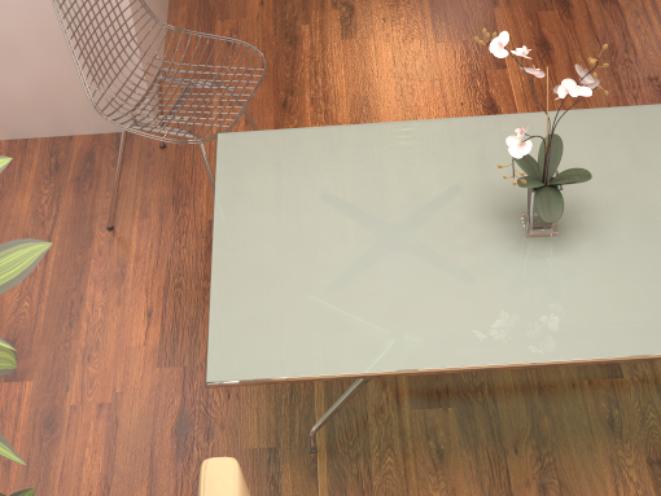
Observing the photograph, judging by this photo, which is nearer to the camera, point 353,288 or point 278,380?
point 278,380

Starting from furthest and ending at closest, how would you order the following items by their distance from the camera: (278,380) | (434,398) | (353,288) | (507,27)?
(507,27), (434,398), (353,288), (278,380)

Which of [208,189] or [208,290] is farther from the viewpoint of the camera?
[208,189]

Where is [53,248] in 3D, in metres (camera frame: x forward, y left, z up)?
(3.85, 0.93, 0.00)

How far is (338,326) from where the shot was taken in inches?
108

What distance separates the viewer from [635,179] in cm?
308

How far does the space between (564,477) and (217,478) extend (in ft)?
4.13

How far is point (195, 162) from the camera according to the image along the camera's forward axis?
163 inches

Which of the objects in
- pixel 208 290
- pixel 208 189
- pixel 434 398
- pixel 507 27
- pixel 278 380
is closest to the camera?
pixel 278 380

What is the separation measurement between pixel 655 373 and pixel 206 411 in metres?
1.31

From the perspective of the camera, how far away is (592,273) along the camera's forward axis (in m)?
2.84

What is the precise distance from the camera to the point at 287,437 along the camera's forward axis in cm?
322

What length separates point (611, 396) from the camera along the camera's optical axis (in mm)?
3262

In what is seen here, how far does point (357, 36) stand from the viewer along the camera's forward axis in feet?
15.2

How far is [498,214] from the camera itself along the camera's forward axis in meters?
3.01

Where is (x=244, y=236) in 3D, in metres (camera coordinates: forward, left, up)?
(3.01, 0.23, 0.03)

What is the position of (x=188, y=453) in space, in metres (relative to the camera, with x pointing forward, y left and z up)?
(3.19, 0.40, -0.58)

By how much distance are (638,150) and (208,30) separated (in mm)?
2150

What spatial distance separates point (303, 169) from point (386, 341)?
680mm

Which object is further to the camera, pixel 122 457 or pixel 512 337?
pixel 122 457

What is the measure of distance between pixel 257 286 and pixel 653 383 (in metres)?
1.23

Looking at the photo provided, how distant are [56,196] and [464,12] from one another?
5.97 ft

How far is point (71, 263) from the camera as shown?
3786 millimetres
